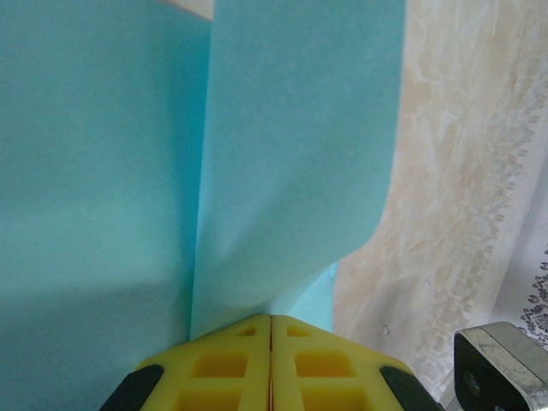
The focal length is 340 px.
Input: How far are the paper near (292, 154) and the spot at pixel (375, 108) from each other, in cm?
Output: 3.3 cm
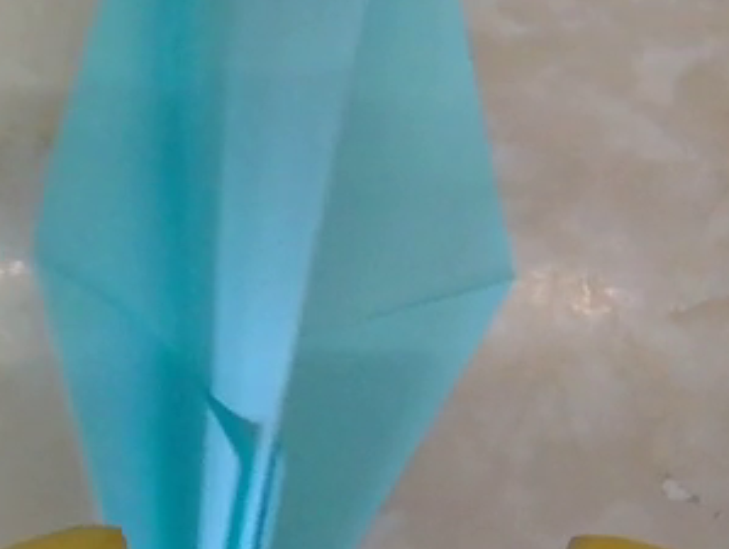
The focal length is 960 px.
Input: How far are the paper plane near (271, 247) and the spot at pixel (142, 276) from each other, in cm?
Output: 2.8 cm
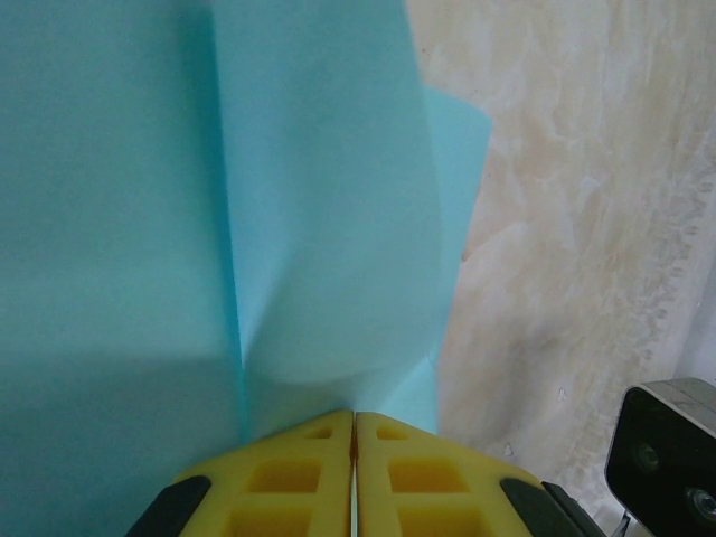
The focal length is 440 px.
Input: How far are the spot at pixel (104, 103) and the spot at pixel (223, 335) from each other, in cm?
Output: 3.5 cm
